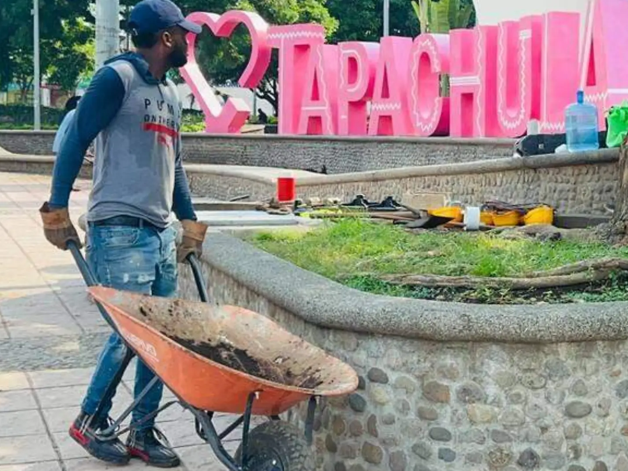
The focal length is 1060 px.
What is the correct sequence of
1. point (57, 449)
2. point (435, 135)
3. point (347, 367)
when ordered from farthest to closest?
point (435, 135) > point (57, 449) > point (347, 367)

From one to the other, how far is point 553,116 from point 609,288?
11.3m

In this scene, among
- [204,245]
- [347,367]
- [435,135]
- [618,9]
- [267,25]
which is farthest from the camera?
[267,25]

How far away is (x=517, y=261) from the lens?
19.5 ft

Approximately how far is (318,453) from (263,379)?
3.08 ft

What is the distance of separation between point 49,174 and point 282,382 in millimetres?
20662

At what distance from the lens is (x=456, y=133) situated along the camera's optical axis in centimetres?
1807

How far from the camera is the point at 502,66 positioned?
56.2ft

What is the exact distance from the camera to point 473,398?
416 cm

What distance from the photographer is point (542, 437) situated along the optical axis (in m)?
4.16

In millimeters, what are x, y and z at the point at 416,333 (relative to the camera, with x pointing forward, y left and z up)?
(4171, -405, -386)

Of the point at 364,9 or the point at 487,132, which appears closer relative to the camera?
the point at 487,132

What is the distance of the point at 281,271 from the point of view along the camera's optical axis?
5.42 m

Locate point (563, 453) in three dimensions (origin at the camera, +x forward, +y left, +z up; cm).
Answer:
(417, -98, -86)

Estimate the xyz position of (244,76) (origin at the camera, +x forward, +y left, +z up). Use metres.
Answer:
(23.32, 1.53, 3.50)

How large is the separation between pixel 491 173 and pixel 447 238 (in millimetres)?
4717

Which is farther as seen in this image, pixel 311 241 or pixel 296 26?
pixel 296 26

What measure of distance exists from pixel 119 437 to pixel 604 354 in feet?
7.62

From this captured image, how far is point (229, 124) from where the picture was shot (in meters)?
24.5

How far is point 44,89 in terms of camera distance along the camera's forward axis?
5938 centimetres

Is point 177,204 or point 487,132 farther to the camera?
point 487,132

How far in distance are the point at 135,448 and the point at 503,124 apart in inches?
526

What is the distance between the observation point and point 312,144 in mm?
21157
